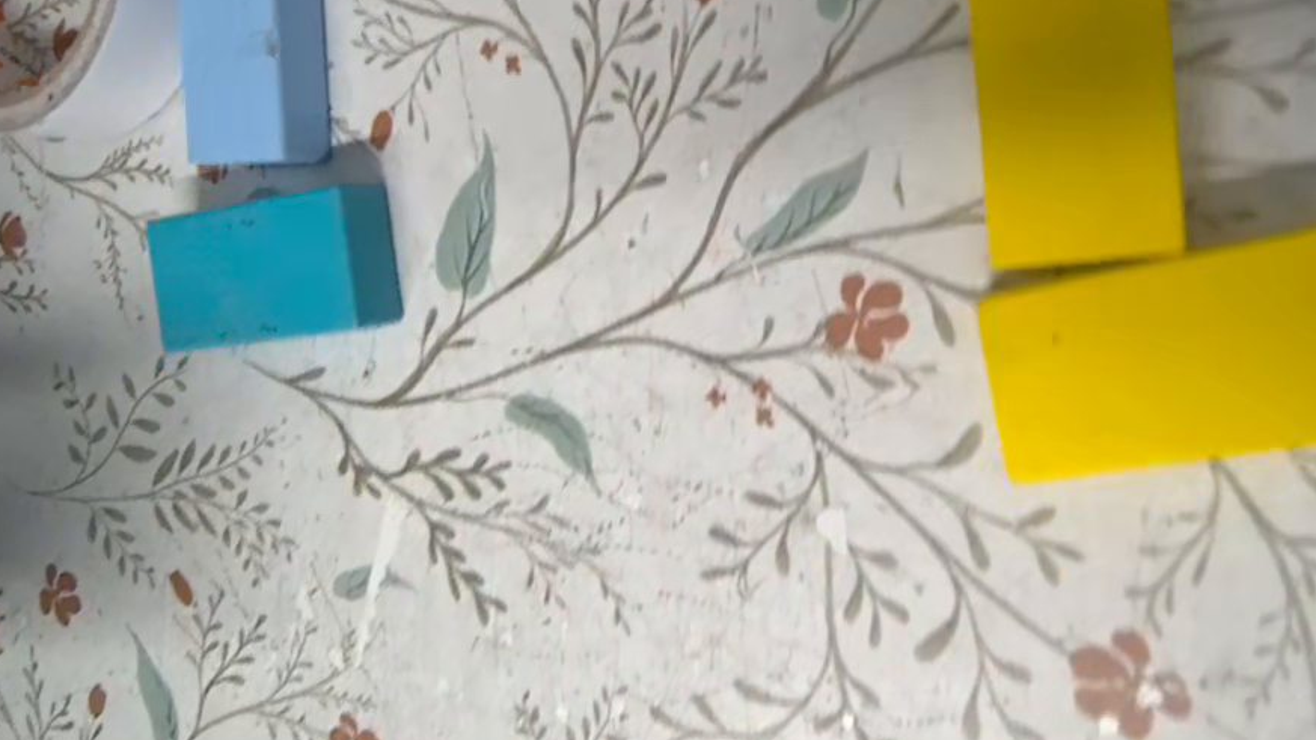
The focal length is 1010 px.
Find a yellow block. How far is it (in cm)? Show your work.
Pixel: (1238, 348)
Endpoints: (1178, 260), (1217, 456)
Size in the image = √((1217 - 1178)² + (456 - 260)²) = 200 px
Physical size ≈ 2.9 cm
Distance = focal length × physical size / size in the image = 1010 × 2.9 / 200 = 14.6 cm
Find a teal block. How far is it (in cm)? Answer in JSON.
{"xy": [284, 267], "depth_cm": 22.3}
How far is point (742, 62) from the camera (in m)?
0.197
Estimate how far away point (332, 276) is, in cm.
21.9
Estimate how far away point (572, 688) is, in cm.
22.4
